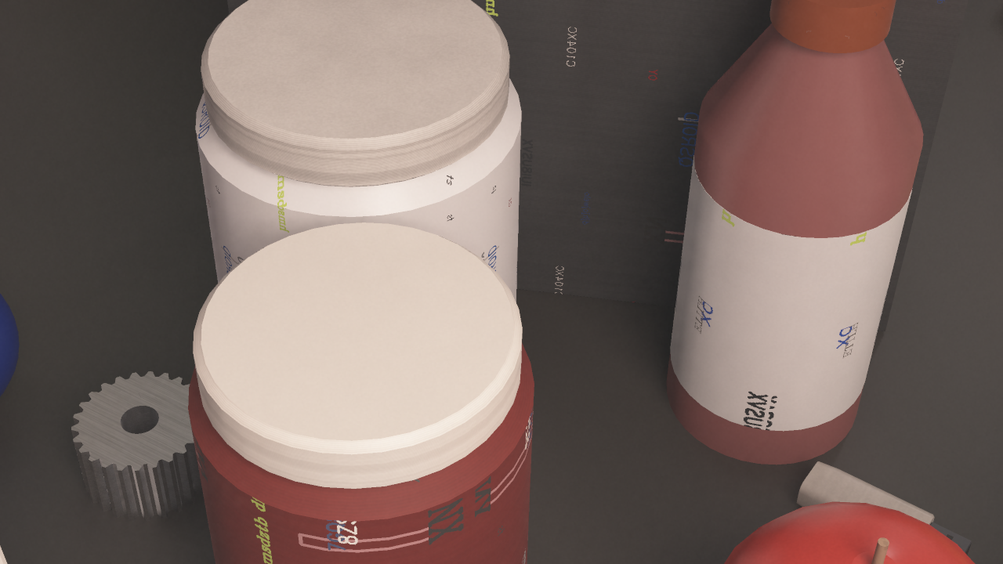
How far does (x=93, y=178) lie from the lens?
1.843ft

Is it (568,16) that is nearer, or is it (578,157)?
(568,16)

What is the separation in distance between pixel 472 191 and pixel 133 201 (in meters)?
0.195

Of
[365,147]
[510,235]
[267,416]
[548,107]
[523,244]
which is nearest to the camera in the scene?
[267,416]

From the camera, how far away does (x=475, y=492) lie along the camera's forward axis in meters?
0.347

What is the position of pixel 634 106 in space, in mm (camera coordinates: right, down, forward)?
(39, -52, 465)

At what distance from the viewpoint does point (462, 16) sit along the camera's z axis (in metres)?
0.420

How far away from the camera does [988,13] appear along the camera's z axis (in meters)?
0.649

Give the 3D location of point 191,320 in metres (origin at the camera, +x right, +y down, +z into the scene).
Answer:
(-0.100, 0.013, 0.510)

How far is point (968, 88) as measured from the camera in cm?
61.0

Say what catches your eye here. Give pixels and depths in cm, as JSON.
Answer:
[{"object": "jar", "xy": [363, 403], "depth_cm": 33.6}, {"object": "gear", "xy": [138, 446], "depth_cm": 44.1}]

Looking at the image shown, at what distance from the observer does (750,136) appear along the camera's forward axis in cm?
40.2

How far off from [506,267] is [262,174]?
7.8 cm

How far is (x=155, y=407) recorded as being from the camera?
17.78 inches

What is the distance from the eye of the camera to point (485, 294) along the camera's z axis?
0.361 meters

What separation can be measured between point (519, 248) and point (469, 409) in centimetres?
17.8

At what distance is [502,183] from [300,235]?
6.2 centimetres

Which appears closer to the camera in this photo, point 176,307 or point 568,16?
point 568,16
